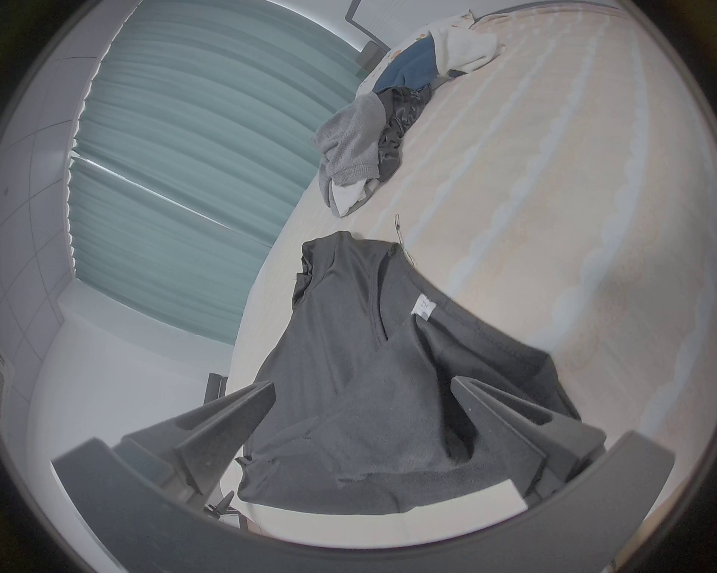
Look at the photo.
- closest between pixel (x=350, y=200) and pixel (x=357, y=280): Pixel (x=357, y=280).
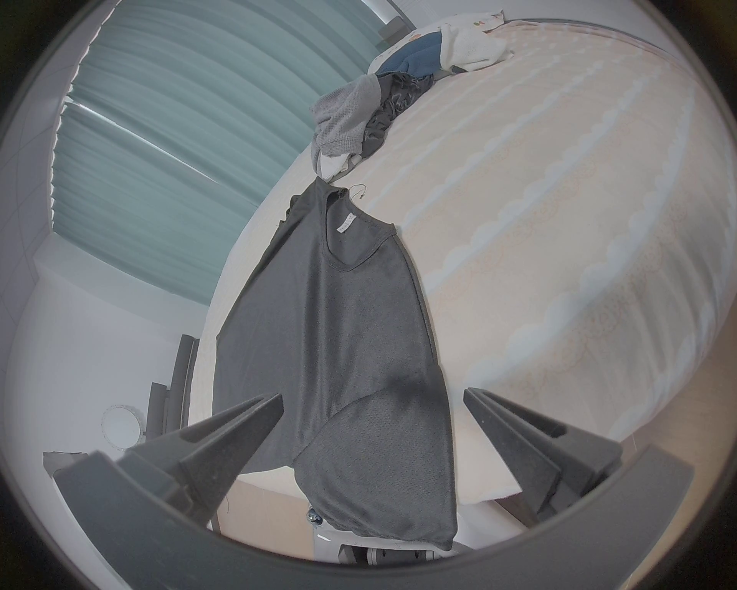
- closest between pixel (x=262, y=167) and pixel (x=329, y=447): Pixel (x=329, y=447).
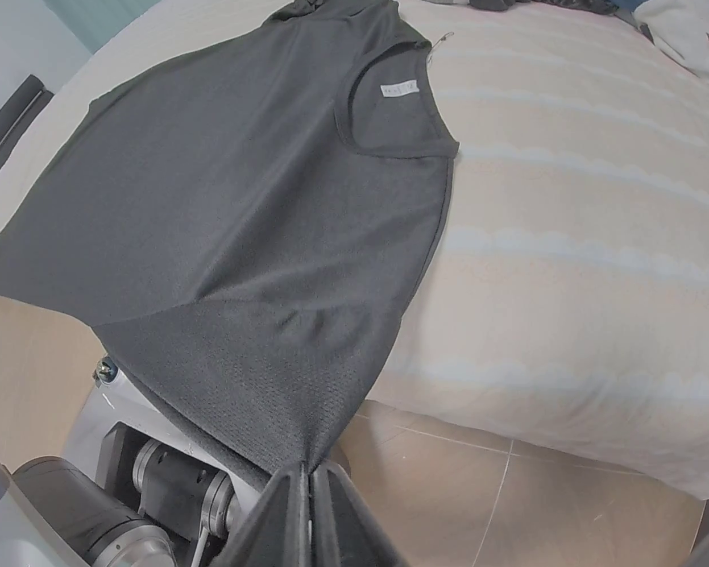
- closest between pixel (x=228, y=156) and pixel (x=423, y=298): Pixel (x=423, y=298).
